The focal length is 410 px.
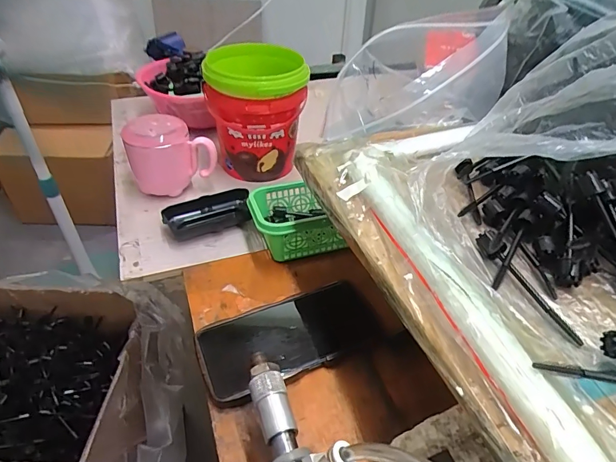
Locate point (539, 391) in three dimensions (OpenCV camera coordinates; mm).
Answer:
(107, 74, 189)

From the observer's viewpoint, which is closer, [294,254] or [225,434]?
[225,434]

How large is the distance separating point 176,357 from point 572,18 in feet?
2.326

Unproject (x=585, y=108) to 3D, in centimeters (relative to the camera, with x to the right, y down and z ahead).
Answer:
(18.1, -7.9, 26.6)

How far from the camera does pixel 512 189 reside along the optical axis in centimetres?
32.2

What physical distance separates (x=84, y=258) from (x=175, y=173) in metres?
0.914

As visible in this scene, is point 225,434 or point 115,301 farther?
point 115,301

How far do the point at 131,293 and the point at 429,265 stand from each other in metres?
0.632

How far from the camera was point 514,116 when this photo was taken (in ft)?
1.056

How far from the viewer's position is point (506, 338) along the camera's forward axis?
0.213 meters

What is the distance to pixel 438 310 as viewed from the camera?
0.236 m

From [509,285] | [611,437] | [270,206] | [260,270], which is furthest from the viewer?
[270,206]

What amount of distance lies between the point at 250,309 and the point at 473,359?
24.3 cm

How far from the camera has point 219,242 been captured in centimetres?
49.1

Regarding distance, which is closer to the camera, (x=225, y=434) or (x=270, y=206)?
(x=225, y=434)

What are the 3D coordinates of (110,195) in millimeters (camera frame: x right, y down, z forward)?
(-725, -129, 1499)

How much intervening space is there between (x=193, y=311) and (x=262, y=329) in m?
0.075

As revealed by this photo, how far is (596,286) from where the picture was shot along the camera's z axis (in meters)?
0.263

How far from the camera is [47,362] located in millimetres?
717

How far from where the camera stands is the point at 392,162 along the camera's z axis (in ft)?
1.164

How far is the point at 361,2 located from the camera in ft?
5.099

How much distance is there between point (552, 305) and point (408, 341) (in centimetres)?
14.7

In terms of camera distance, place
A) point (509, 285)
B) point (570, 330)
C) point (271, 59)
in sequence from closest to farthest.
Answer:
point (570, 330), point (509, 285), point (271, 59)
